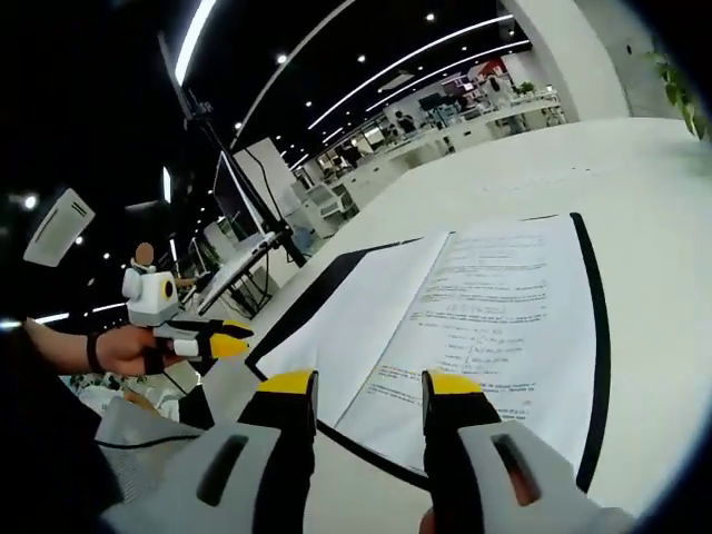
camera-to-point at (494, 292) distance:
0.20 metres
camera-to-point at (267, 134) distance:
4.15 metres
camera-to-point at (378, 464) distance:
0.13 metres
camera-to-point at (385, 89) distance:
4.57 metres
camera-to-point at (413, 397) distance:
0.16 metres
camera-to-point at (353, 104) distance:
4.70 metres
